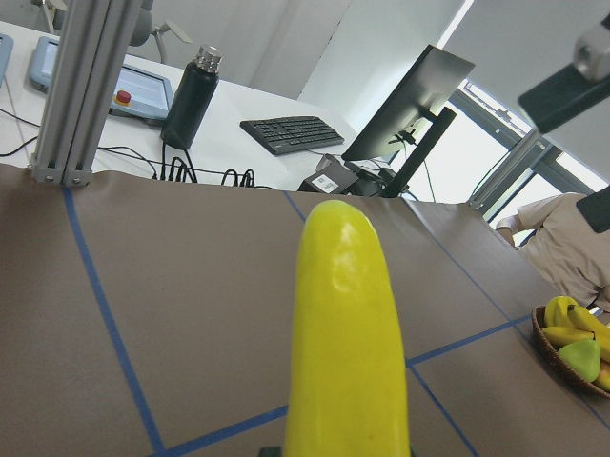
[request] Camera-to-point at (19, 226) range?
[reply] approx. 43.7 centimeters
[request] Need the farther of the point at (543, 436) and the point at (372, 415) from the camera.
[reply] the point at (543, 436)
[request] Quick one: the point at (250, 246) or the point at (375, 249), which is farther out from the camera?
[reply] the point at (250, 246)
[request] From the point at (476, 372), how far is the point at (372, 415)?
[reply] approx. 51.8 centimeters
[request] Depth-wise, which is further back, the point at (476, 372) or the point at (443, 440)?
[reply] the point at (476, 372)
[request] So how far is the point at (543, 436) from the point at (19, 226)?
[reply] approx. 66.1 centimeters
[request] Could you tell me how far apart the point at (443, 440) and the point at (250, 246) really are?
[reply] approx. 31.8 centimeters
